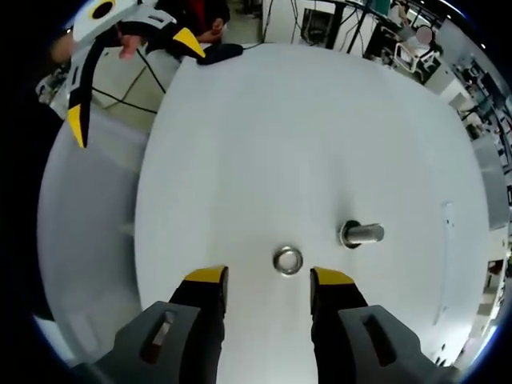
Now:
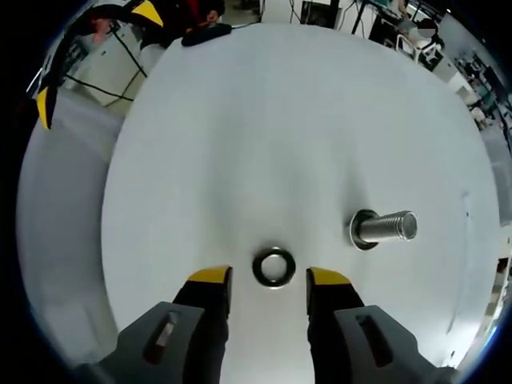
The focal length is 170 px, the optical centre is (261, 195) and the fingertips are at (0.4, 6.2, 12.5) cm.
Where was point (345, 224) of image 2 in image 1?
[337, 230]
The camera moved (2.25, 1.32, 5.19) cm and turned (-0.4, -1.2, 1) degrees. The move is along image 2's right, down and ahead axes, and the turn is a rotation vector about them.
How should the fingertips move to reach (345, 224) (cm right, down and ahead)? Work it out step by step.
Match in image 1: (337, 230)
Lens distortion: small
With the camera's turn undone = (337, 230) rotated by (0.4, 1.2, -1) degrees = (342, 228)
Shift in y = 228 - 224 = 4 px, too small to triangulate
Depth by eye ≈ 13.5 cm
Right of the camera ≈ 7.3 cm
Down from the camera ≈ 2.5 cm
Offset = (right, down, depth) - fingertips = (7.3, 2.5, 13.5) - (0.4, 6.2, 12.5) = (6.9, -3.7, 1.0) cm
Would closing now pinch that exact spot? no
